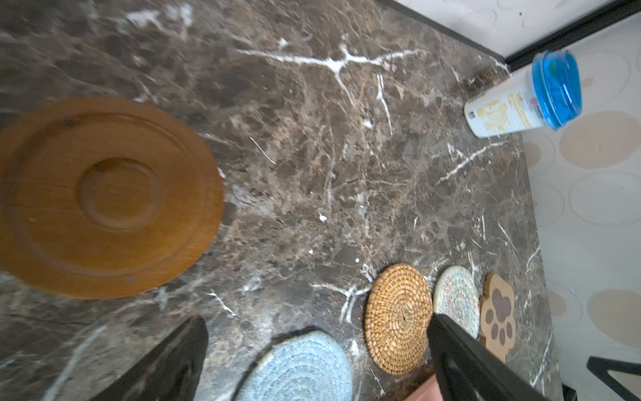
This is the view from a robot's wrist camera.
How far past the fingertips, in the pointing direction, is the brown paw-shaped coaster at pixel (497, 304)? (in mm)
Answer: 184 millimeters
Say how far the tool tip is from the brown wooden saucer-shaped coaster at pixel (112, 182). (in mm)
Answer: 140 millimeters
Can you tell me how I should move the hand, sideways, vertically and forward or back, to get to the blue-grey crochet coaster at pixel (303, 369)? (in mm)
Answer: Left: 11 millimeters / down: 108 millimeters / forward: 42 millimeters
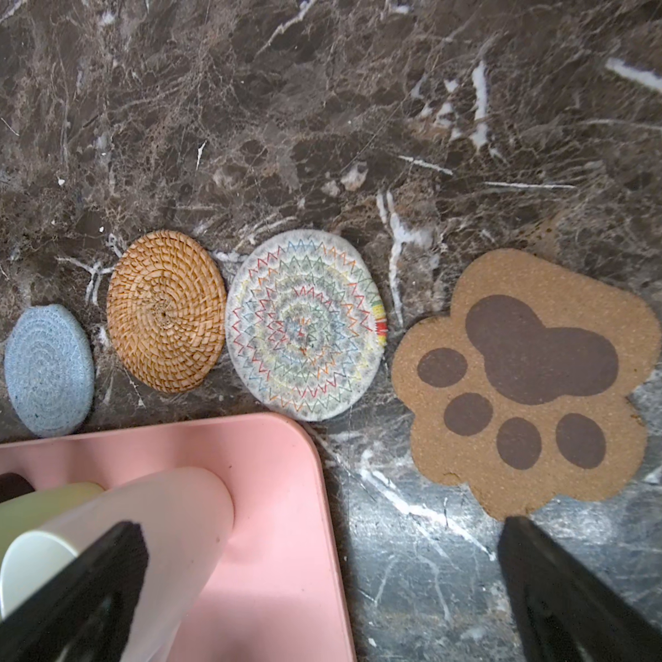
How far past the fingertips, in the pointing direction, is the paw coaster at pixel (516, 378)? (in mm)
Answer: 94 millimeters
Say how far the tool tip is from the orange rattan coaster at pixel (166, 283). (in mm)
Answer: 213 millimeters
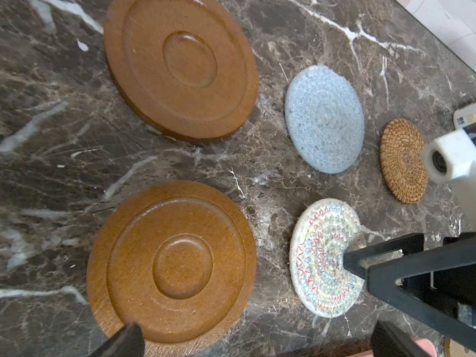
How far past the fingertips, in the pointing direction, is the brown disc at pixel (176, 45)? (in mm)
Answer: 137 millimeters
Say how far the tool tip is from the brown wooden saucer-shaped coaster at pixel (171, 275). (in mm)
Answer: 84 millimeters
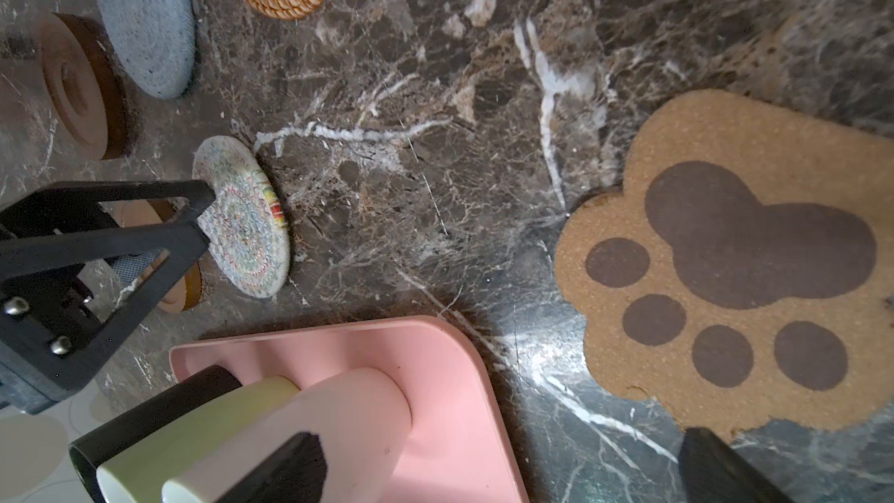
How far past the fingertips, in the pointing direction, is the whitish woven round coaster at pixel (241, 223)? (in mm)
Answer: 173 millimeters
Say how far the tool tip is from the paw coaster at pixel (730, 274). (in mm)
Answer: 97 millimeters
